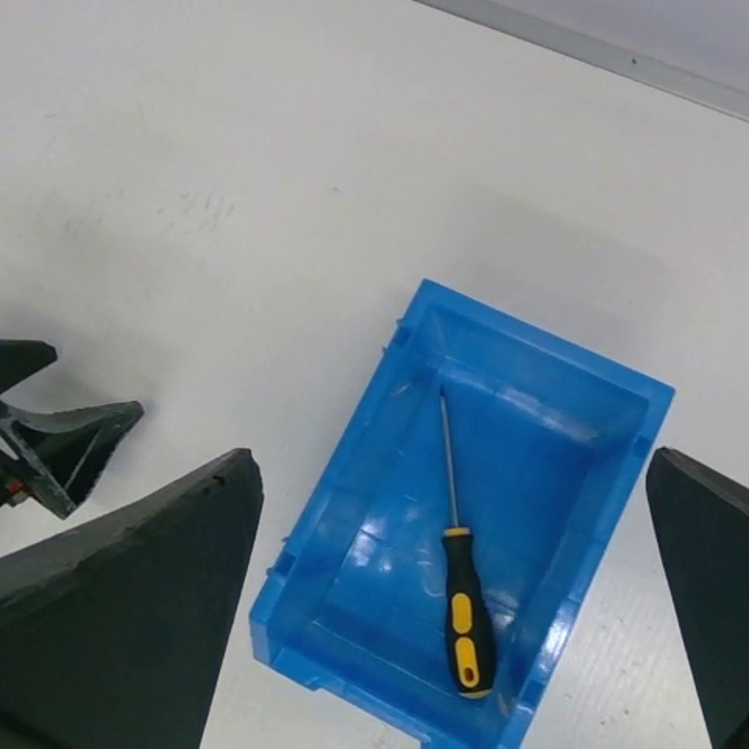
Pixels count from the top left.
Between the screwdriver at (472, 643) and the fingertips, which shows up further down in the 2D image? The screwdriver at (472, 643)
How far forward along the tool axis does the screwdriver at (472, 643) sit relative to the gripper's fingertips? Around 58 mm
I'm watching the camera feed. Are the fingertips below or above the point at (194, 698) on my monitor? Above
